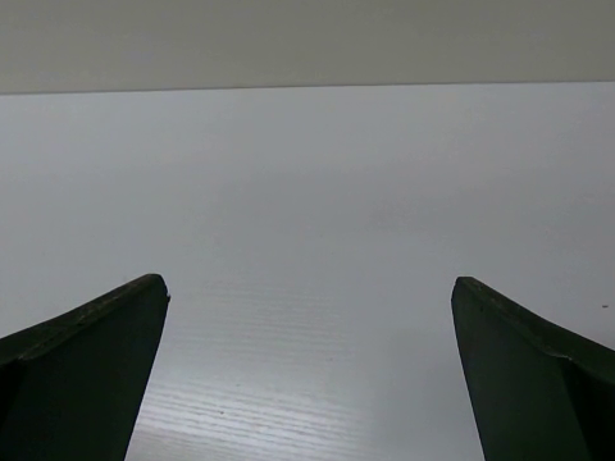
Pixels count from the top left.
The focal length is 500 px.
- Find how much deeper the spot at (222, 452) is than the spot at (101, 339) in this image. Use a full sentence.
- How much farther the spot at (222, 452) is than the spot at (101, 339) from the camera: 268 millimeters.
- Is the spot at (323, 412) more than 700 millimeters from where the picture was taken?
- no
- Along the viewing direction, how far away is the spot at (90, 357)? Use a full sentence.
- Seen from the camera, the spot at (90, 357) lies at a depth of 105 millimeters.
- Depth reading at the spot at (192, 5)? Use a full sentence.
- In camera coordinates, the spot at (192, 5) has a depth of 374 millimeters.
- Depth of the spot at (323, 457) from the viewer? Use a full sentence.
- The spot at (323, 457) appears at a camera distance of 360 millimeters.
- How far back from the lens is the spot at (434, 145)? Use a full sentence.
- From the lens, the spot at (434, 145) is about 414 millimeters away.
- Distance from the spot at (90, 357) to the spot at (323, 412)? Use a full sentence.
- The Euclidean distance from the spot at (323, 412) to the spot at (90, 357) measures 291 millimeters.
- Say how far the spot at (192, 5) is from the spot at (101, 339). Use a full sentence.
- A straight line from the spot at (192, 5) to the spot at (101, 339) would be 328 millimeters long.
